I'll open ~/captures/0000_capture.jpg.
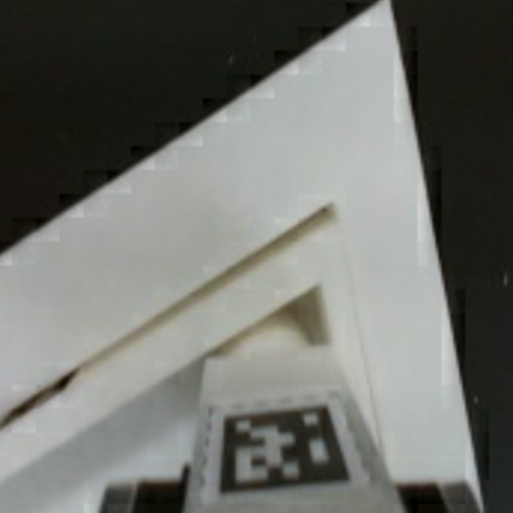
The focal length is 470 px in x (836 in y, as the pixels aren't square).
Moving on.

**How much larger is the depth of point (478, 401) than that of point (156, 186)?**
approx. 1.3 inches

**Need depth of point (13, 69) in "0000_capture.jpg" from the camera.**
approx. 5.3 inches

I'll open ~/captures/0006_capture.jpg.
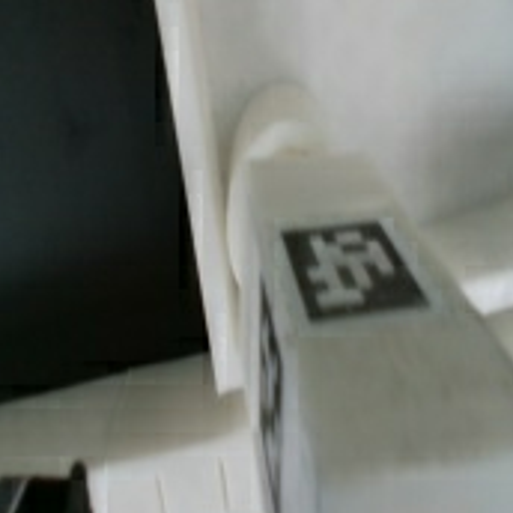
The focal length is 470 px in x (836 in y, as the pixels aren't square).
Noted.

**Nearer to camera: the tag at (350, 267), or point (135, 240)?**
the tag at (350, 267)

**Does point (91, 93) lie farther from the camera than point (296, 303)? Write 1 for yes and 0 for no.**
1

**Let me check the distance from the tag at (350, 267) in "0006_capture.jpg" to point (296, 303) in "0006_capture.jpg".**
approx. 0.5 inches

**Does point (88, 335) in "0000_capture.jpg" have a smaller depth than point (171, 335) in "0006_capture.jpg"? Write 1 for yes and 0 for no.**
1

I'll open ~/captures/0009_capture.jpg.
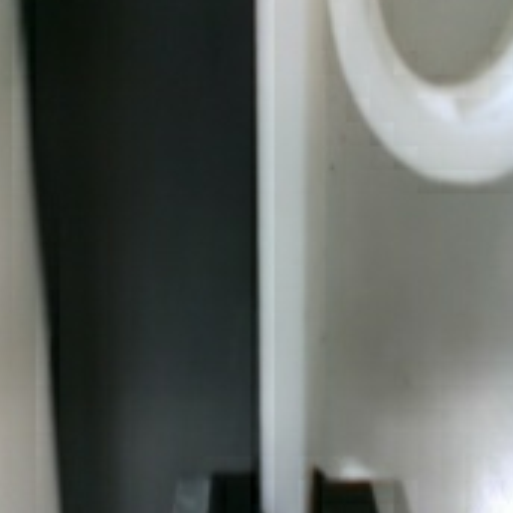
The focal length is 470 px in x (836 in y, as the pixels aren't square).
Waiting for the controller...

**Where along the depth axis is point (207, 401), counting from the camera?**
approx. 4.6 inches

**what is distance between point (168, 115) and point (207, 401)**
approx. 1.6 inches

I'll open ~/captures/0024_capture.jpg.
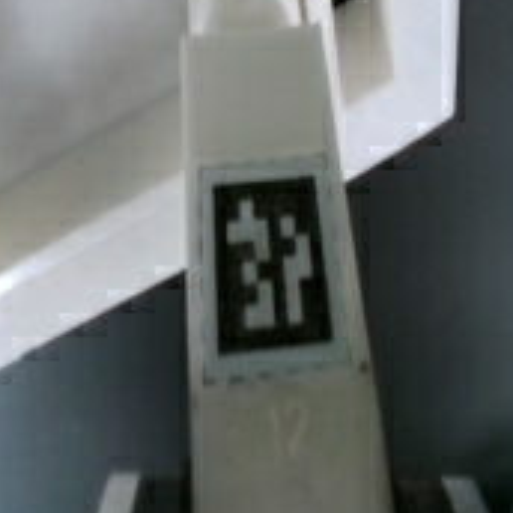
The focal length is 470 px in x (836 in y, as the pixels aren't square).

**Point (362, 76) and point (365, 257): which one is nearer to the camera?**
point (362, 76)

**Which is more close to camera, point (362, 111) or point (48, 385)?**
point (362, 111)

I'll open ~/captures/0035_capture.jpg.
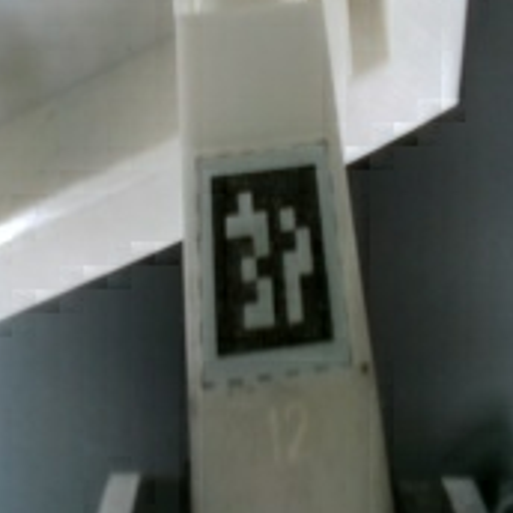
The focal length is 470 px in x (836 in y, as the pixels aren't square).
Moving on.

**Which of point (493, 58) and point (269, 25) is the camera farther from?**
point (493, 58)

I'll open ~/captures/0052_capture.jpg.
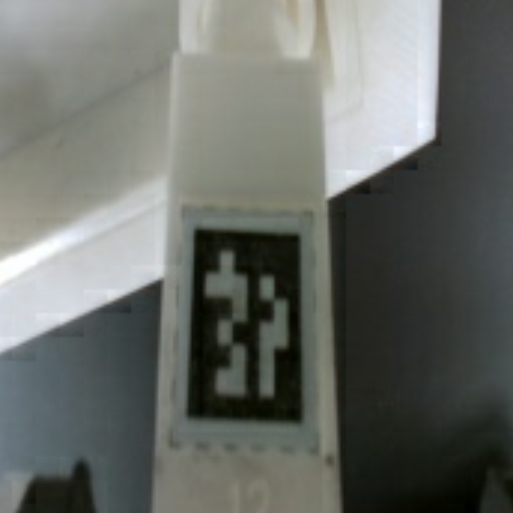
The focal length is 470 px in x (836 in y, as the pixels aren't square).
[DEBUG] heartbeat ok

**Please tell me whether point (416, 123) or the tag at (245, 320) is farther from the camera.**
point (416, 123)

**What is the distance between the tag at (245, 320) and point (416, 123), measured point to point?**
approx. 3.3 inches

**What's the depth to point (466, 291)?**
approx. 10.2 inches

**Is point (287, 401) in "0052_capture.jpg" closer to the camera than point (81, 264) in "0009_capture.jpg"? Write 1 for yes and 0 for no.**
1

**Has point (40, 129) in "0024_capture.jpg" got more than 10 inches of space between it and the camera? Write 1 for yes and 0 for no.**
0

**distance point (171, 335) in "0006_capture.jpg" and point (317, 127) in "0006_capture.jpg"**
approx. 2.6 inches

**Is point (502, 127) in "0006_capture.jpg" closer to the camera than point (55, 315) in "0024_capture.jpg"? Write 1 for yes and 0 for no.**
1

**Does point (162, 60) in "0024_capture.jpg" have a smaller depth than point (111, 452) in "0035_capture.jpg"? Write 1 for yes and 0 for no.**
1

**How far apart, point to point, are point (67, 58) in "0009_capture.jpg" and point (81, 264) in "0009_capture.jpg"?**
approx. 1.1 inches

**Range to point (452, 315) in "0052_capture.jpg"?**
approx. 10.6 inches

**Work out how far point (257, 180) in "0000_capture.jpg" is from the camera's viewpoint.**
approx. 4.4 inches

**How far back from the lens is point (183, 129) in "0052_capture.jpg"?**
approx. 3.9 inches

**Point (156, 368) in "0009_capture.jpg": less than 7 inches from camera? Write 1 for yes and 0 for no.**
1

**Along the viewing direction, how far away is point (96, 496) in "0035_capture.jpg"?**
approx. 12.9 inches

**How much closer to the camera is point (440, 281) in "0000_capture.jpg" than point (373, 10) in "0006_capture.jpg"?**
1.0 inches

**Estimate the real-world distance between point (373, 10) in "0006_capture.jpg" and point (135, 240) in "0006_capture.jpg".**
approx. 3.3 inches

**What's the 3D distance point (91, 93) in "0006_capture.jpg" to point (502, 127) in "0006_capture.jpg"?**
approx. 5.0 inches

